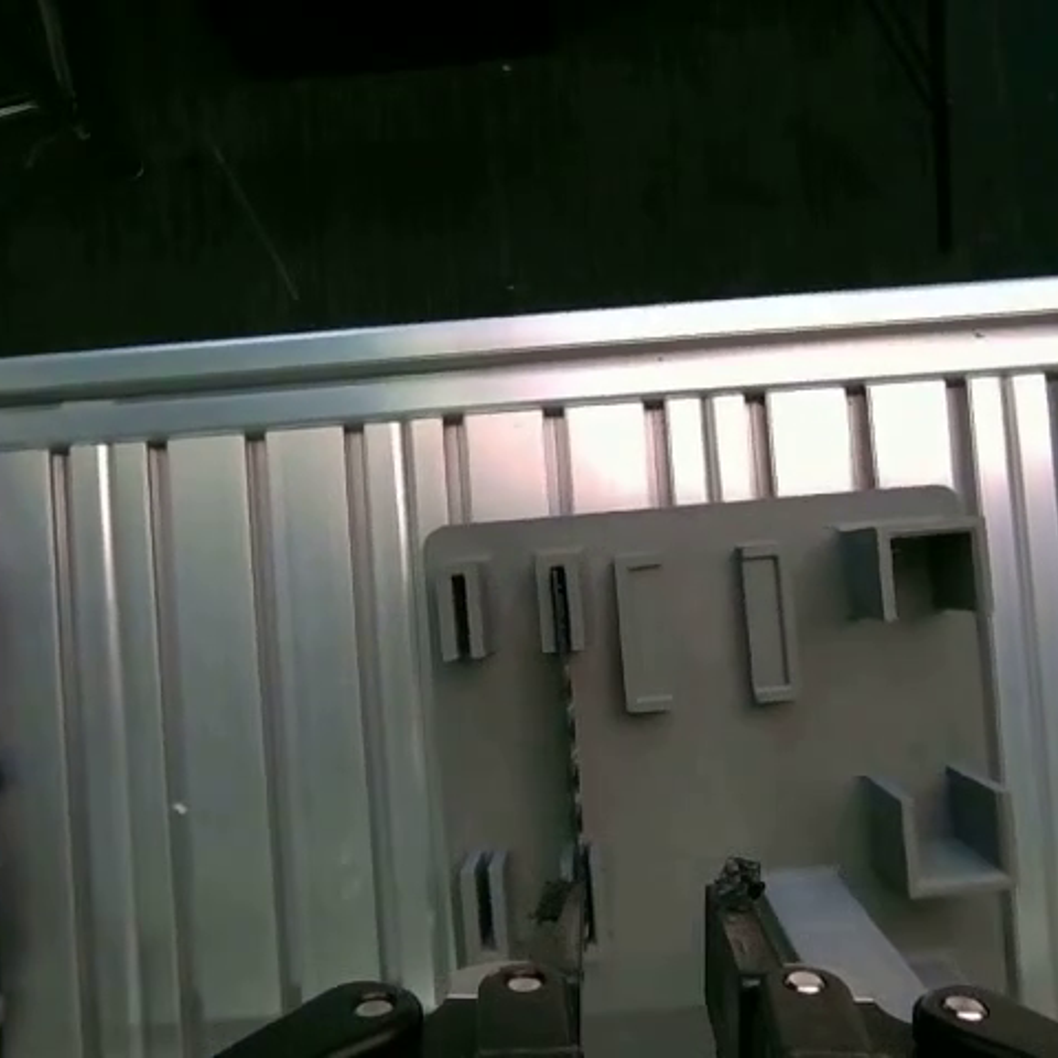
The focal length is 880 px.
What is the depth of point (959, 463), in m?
0.344
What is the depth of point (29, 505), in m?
0.344
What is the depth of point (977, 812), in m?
0.309
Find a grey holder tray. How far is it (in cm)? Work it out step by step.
Pixel: (776, 660)
Edges: (441, 779), (992, 734)
Span in the image = √((992 - 441)² + (779 - 734)²) = 553 px
Actual span ≈ 21.3 cm
Distance = focal length · actual span / span in the image = 880 · 21.3 / 553 = 33.9 cm
